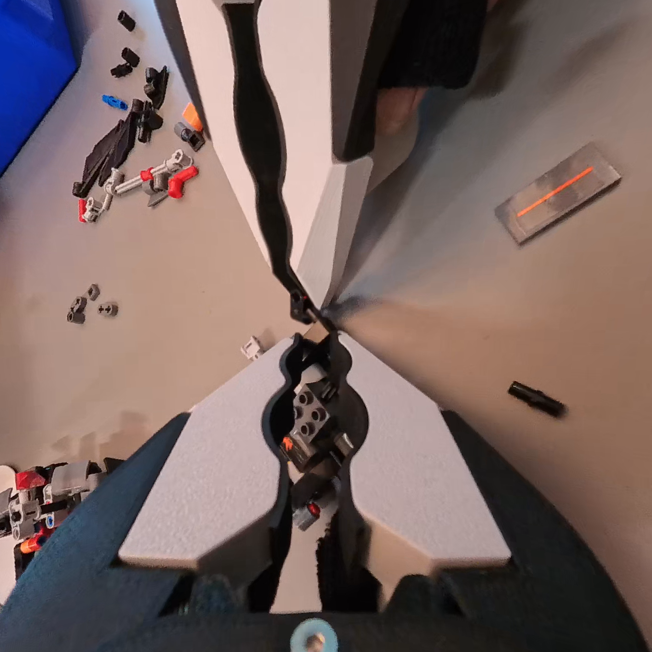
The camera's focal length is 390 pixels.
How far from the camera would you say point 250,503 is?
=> Estimated at 6.8 centimetres.
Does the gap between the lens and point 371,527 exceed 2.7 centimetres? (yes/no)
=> Yes
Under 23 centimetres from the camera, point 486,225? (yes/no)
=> Yes
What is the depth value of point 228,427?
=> I'd estimate 8.7 centimetres.
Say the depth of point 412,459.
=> Around 7.8 centimetres.
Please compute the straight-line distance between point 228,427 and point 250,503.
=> Looks like 2.3 centimetres.
